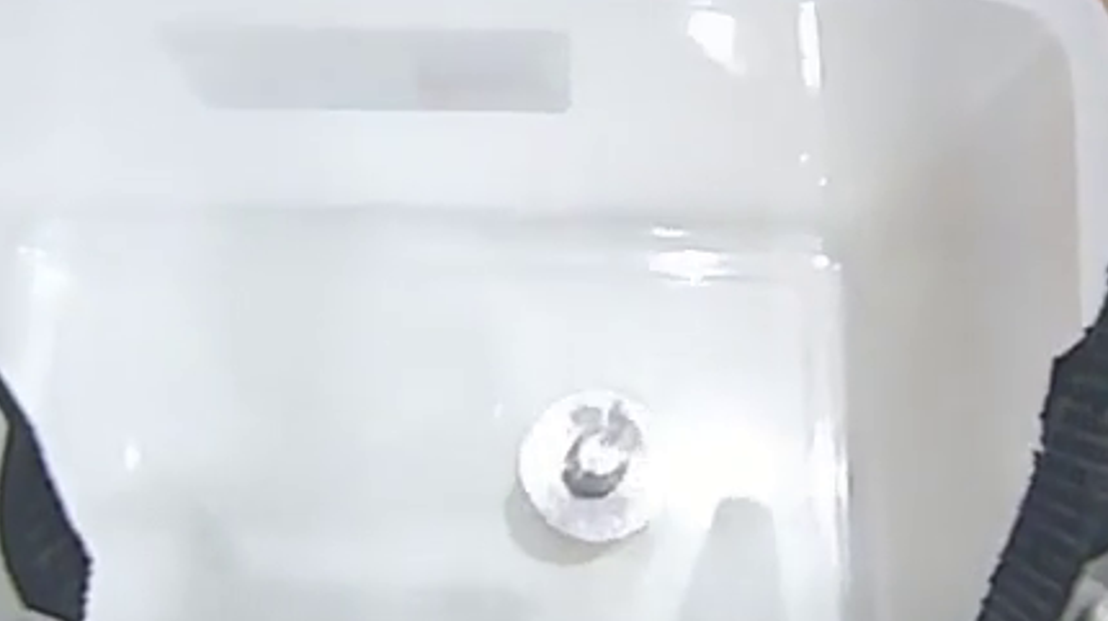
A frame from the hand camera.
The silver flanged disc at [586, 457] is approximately 2.1 centimetres in width.
